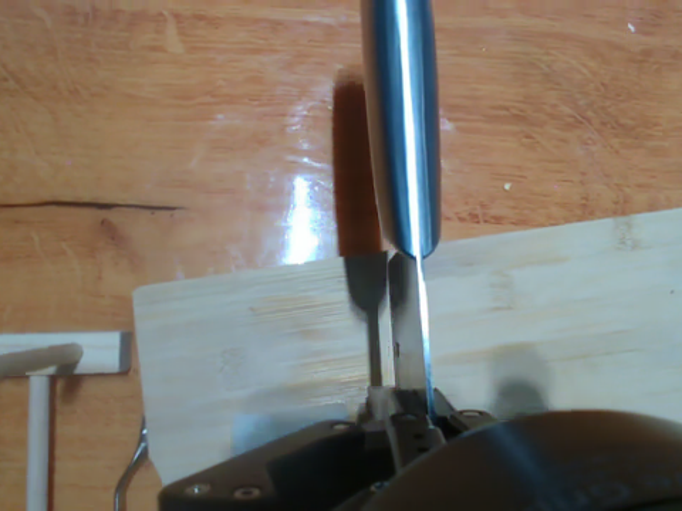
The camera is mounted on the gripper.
real distance the surface at <174, 27> to the surface at <364, 312>:
7.0 inches
d(the surface at <168, 161>, the surface at <498, 337>):
7.3 inches
the surface at <648, 101> z distance from camera:
13.6 inches
Euclidean the surface at <374, 200>–the surface at <628, 97>:
5.7 inches
